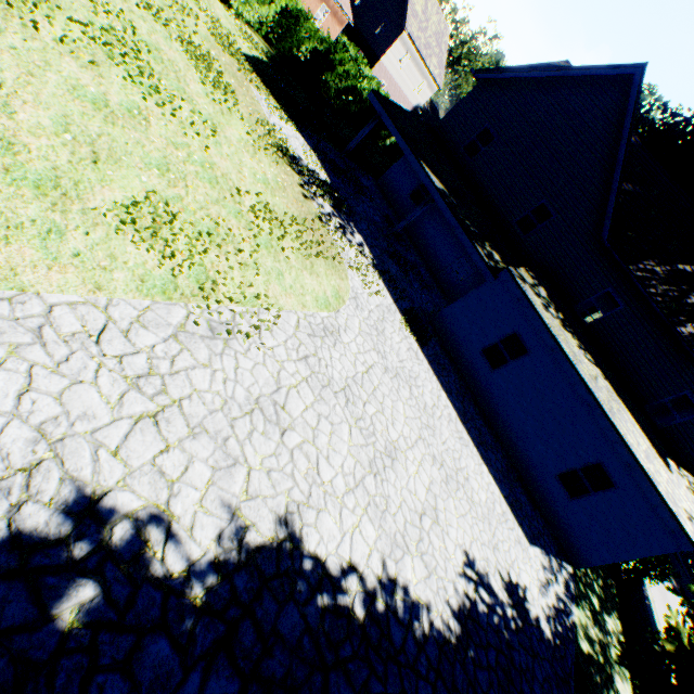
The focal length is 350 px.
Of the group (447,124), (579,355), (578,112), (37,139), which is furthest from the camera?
(447,124)

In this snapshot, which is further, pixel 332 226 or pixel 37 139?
pixel 332 226

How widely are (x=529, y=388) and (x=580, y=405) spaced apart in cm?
159

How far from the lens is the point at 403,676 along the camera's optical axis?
480 cm

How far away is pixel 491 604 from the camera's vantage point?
7207 mm

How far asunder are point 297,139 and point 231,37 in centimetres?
522

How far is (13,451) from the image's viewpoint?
10.0 ft

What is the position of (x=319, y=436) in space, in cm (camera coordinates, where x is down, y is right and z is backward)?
(154, -48, -599)

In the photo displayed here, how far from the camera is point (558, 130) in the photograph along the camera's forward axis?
15883 mm

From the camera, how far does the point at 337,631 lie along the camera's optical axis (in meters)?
4.42

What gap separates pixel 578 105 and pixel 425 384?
1510 cm

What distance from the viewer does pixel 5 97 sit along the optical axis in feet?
15.9

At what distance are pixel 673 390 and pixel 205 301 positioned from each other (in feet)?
58.7

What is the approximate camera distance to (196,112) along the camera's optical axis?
8.71m

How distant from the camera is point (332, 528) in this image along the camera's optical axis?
204 inches

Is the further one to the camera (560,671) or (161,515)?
(560,671)

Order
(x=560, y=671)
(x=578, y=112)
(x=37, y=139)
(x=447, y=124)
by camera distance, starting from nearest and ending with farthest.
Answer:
(x=37, y=139)
(x=560, y=671)
(x=578, y=112)
(x=447, y=124)

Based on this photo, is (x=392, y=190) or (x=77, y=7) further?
(x=392, y=190)

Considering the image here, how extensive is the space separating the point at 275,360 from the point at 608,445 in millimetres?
11438

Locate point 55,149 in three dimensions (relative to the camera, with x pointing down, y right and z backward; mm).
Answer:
(-2865, -4215, -5023)

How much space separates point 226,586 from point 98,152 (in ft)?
21.6

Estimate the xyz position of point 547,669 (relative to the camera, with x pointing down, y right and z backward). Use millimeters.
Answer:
(6954, 4313, -7480)

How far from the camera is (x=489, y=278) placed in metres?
13.0
